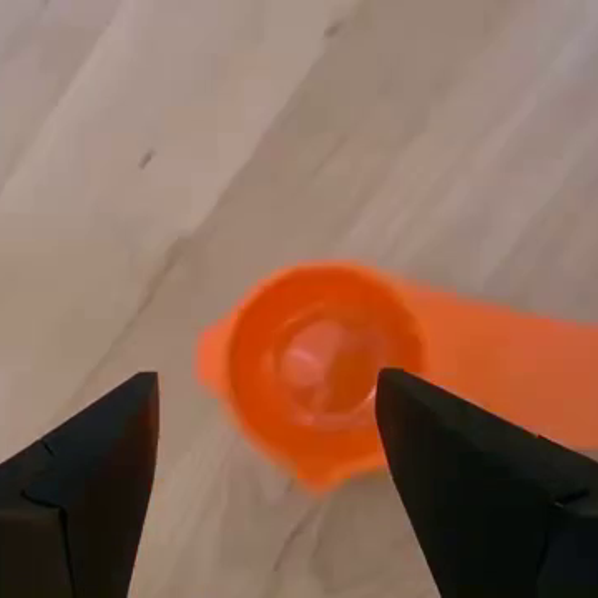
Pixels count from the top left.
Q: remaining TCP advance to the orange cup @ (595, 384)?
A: 28 mm
